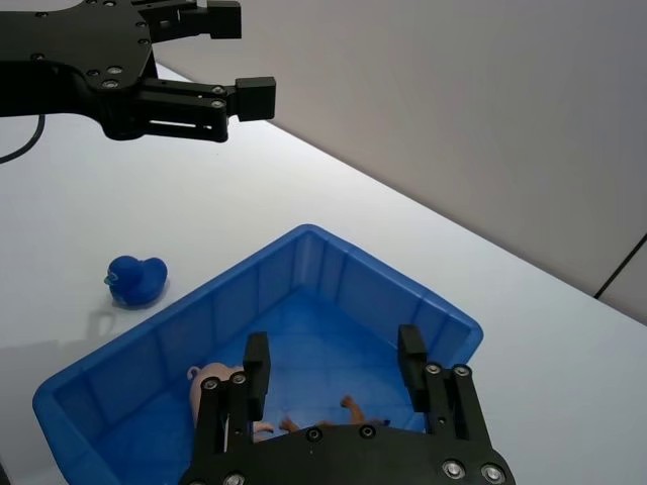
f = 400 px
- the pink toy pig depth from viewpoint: 11in.
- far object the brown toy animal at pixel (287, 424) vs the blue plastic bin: The blue plastic bin.
